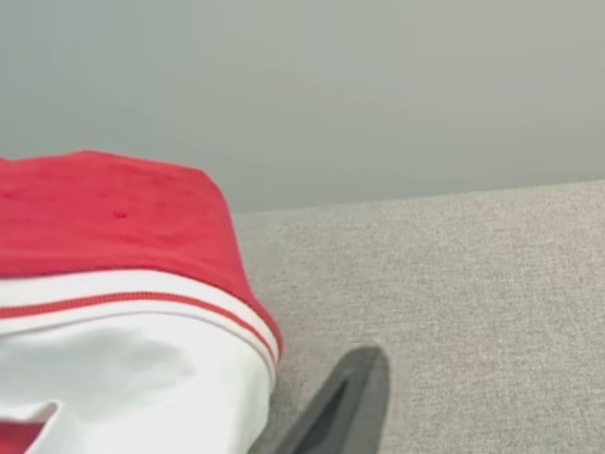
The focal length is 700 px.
Input: Give me the range from the camera to the point at [528, 56]. I need it in centimetres. Return JSON.
Output: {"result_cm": 56.0}
Input: What's the length of the vector from the point at [263, 124] to the point at [528, 56]? I need it in centimetres. Return JSON.
Output: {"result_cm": 23.9}
Input: Give the depth of the point at [558, 54] relative to the camera. I need it in centimetres. Return JSON.
Output: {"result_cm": 55.1}
Input: What's the range from the camera to the point at [151, 73]? I need it in centimetres. Return JSON.
Output: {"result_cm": 65.9}
Input: Give me the range from the camera to the point at [230, 77]. I need it in centimetres. Return JSON.
Output: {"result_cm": 64.2}
Input: Depth to the point at [263, 124], please. I need it in centimetres. Return JSON.
Output: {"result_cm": 65.6}
Input: The point at [151, 73] is how far from the point at [191, 57]? I need it in centimetres. Return JSON.
Output: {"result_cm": 4.0}
